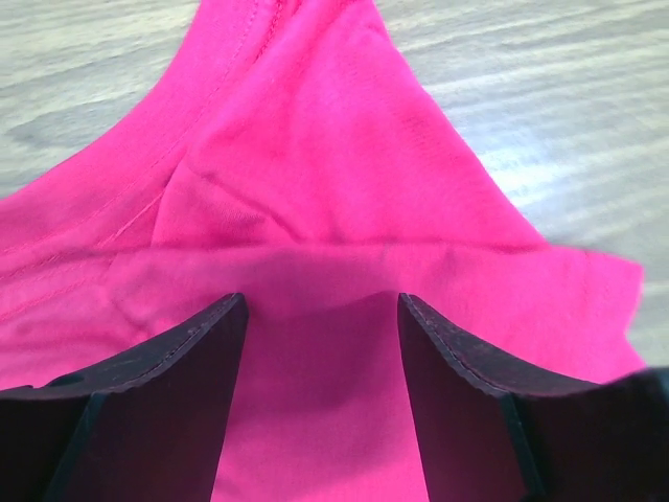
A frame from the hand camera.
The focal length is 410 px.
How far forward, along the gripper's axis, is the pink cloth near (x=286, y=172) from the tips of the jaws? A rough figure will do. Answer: ~0.04 m
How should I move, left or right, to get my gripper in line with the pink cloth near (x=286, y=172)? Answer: Left
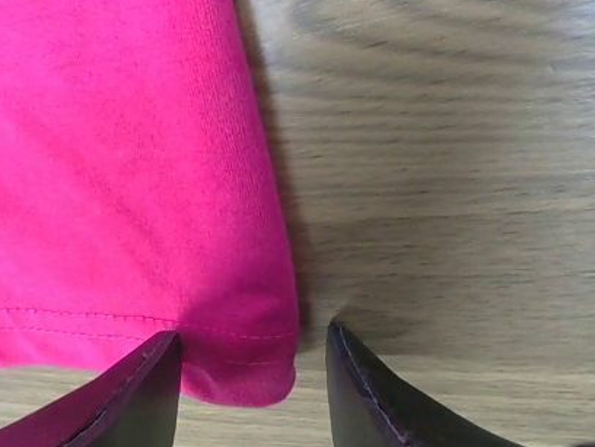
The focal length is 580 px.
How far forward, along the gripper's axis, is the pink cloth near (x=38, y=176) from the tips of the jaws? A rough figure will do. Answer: ~0.03 m
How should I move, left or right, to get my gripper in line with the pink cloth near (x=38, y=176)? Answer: Left
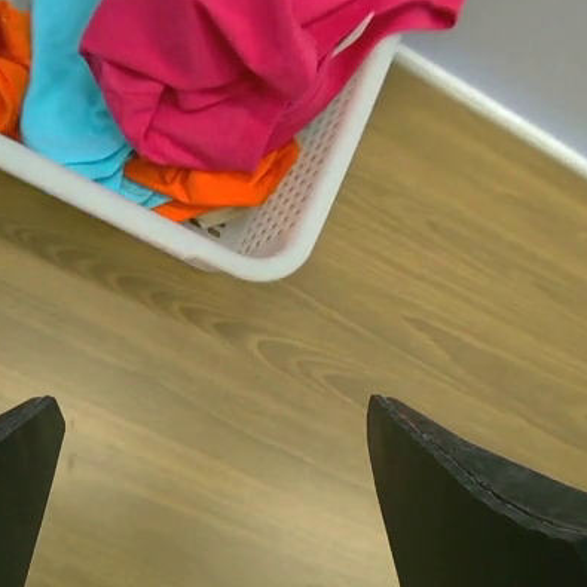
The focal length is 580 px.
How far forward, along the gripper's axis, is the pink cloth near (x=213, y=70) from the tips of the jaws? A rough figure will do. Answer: ~0.26 m
